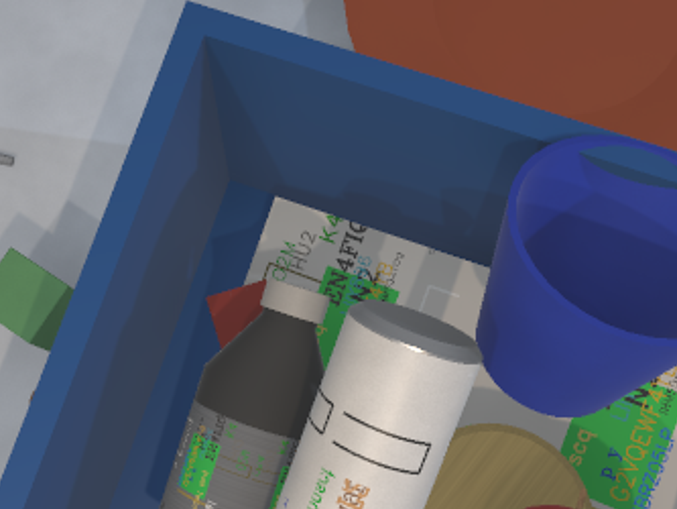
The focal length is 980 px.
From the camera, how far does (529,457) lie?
1.488 feet

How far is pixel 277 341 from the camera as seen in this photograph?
0.433m

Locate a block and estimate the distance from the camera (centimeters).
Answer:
[25, 300], 52.1 centimeters

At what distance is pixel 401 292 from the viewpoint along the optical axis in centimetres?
51.9

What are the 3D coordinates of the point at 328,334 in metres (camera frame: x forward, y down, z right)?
(0.528, 0.043, -0.007)

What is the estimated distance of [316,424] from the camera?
37.3 cm

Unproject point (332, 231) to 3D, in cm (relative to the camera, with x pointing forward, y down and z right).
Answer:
(53.4, -1.3, -0.5)

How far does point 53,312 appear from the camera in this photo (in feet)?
1.732

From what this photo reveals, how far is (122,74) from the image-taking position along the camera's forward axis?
609 mm

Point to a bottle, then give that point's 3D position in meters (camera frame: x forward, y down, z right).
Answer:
[232, 469], at (0.419, 0.092, -0.046)

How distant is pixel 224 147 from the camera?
1.740ft

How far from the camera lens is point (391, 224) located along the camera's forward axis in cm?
57.6
